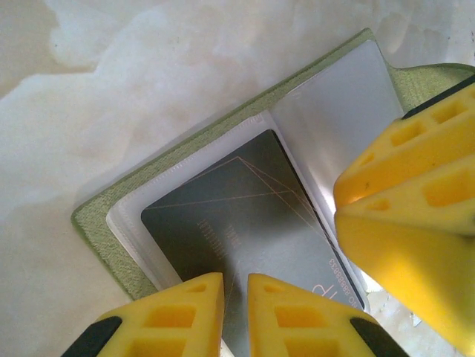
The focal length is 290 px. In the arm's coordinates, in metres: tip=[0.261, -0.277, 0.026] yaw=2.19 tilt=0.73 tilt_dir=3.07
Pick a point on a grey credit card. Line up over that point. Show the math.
Grey credit card: at (243, 219)
Going straight down, the gripper lands at: (225, 283)
Gap right in the picture ≈ 0.006 m
Gap up in the picture ≈ 0.023 m
Picture right, in the arm's axes = (cos(yaw), sin(yaw)) = (cos(2.19), sin(2.19)) = (-0.580, 0.814)
Picture up, in the arm's axes = (-sin(yaw), cos(yaw)) = (-0.814, -0.580)
Move = gap right × picture right + gap up × picture up = 0.006 × (-0.580, 0.814) + 0.023 × (-0.814, -0.580) = (-0.022, -0.008) m
Goal = tip + move = (0.261, -0.277) + (-0.022, -0.008) = (0.239, -0.285) m
Length of the move = √((-0.022)² + (-0.008)²) = 0.023 m
Lined up before moving (within 0.02 m)? 0.023 ≥ 0.02, so no
